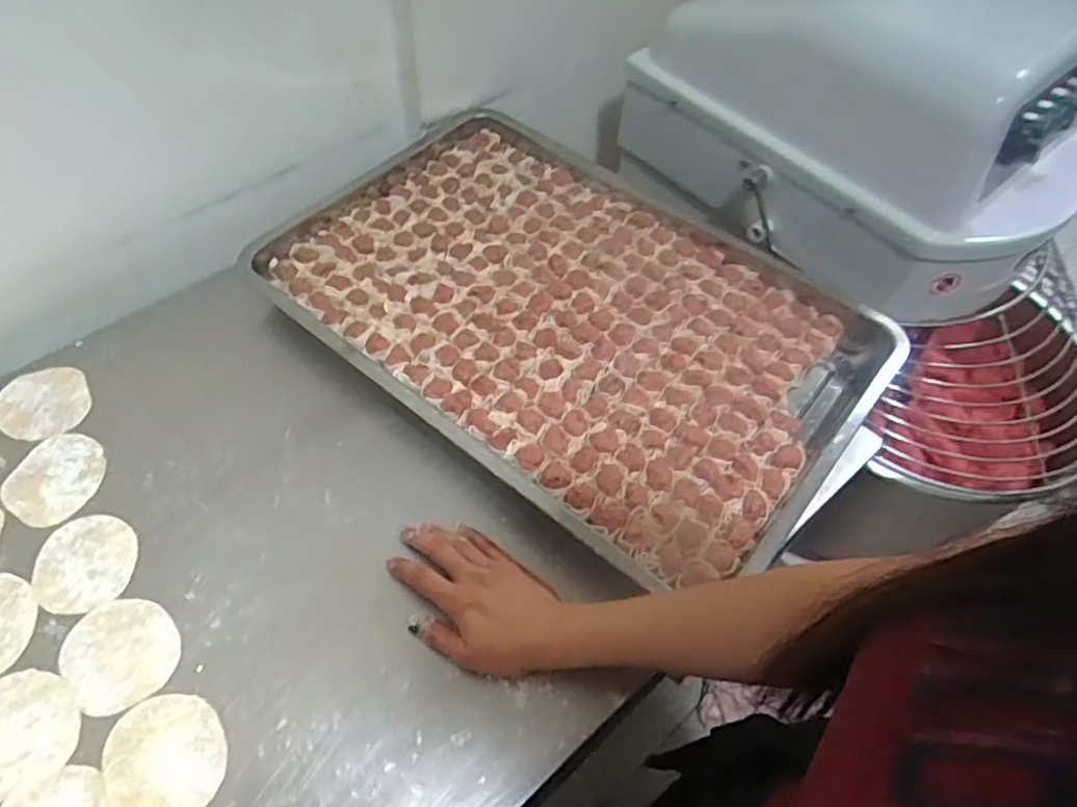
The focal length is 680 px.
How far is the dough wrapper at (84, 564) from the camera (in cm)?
55.6
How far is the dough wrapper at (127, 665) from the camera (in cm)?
51.7
